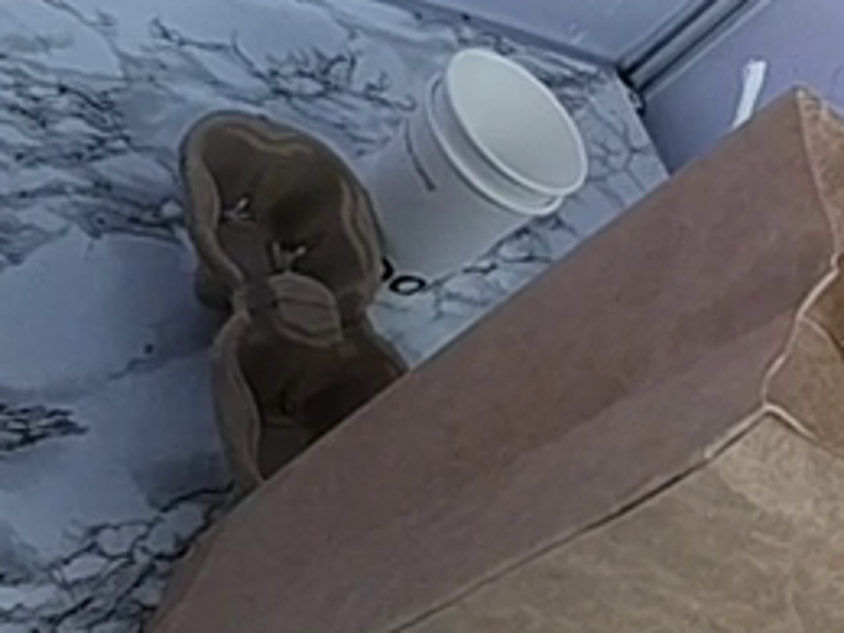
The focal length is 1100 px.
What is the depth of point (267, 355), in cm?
46.4
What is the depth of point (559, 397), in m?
0.231
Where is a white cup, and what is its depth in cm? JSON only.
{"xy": [488, 157], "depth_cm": 49.6}
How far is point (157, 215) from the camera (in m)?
0.515
